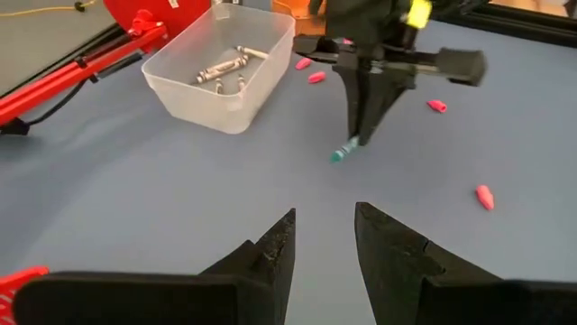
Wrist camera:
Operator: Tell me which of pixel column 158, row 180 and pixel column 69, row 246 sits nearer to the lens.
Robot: Pixel column 69, row 246
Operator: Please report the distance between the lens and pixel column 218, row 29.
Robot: Approximately 43.0 cm
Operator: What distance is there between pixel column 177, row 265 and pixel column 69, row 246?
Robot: Approximately 10.4 cm
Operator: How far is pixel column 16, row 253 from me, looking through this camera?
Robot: Approximately 26.0 cm
